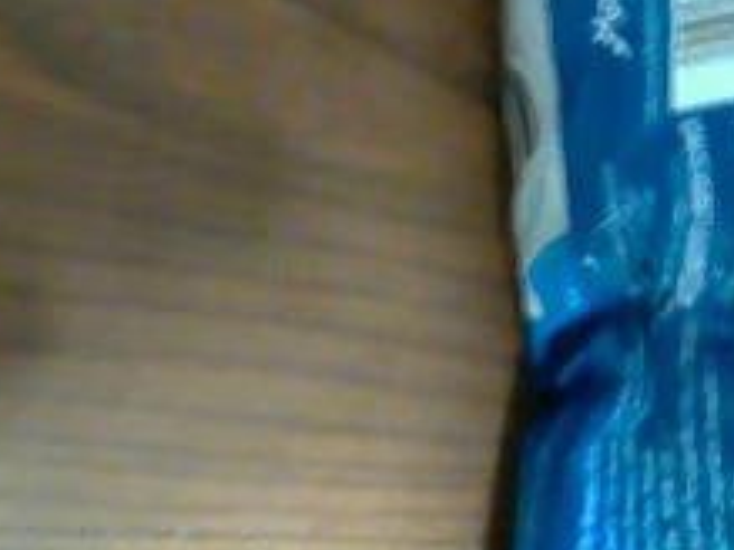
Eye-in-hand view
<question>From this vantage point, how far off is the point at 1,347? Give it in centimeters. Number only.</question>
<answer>11.9</answer>
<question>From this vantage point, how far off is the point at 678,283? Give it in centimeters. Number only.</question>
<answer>14.1</answer>
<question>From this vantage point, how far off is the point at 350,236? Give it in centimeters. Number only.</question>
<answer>14.3</answer>
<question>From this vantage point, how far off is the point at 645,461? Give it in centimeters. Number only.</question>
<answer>14.3</answer>
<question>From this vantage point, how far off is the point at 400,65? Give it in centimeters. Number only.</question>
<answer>14.5</answer>
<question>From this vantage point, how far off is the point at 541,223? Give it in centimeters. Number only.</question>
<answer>14.7</answer>
